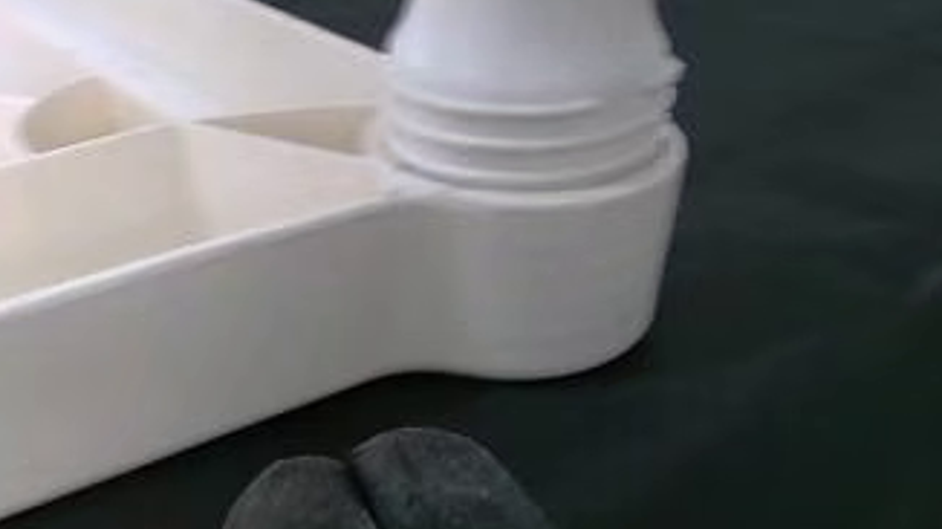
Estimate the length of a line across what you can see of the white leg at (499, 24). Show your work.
Actual size ≈ 4.4 cm
Edge pixels: (400, 24), (657, 24)
Size in pixels = 657 − 400 = 257 px
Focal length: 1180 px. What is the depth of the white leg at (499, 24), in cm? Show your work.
Depth = focal length × actual size / size in pixels = 1180 × 4.4 / 257 = 20.2 cm
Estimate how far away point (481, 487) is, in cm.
8.7
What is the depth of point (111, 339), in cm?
19.0
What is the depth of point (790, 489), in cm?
21.2
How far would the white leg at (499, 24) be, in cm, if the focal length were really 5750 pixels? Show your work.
Depth = focal length × actual size / size in pixels = 5750 × 4.4 / 257 = 98.4 cm
